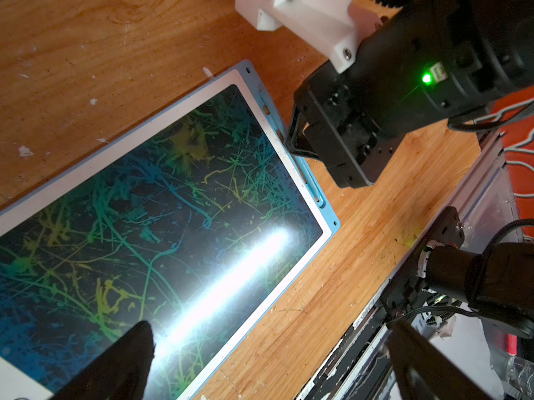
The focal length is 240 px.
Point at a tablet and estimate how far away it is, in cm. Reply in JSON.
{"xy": [176, 230], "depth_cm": 19.3}
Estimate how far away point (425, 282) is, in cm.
34.0
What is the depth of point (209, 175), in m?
0.204
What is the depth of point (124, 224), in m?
0.176
